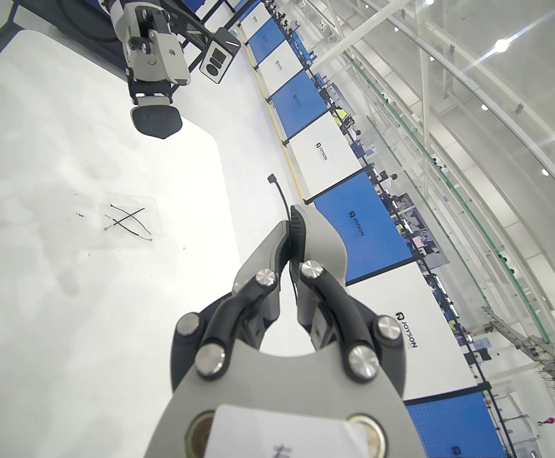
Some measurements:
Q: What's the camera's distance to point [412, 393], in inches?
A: Looks like 88.7 inches.
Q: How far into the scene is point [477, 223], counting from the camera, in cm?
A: It's 427.5 centimeters away.
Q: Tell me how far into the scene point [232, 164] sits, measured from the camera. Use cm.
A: I'd say 244.0 centimeters.
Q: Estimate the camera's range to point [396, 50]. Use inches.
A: Depth: 191.2 inches.
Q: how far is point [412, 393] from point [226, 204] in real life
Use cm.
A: About 302.2 centimeters.
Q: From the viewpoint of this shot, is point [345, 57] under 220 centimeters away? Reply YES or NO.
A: NO
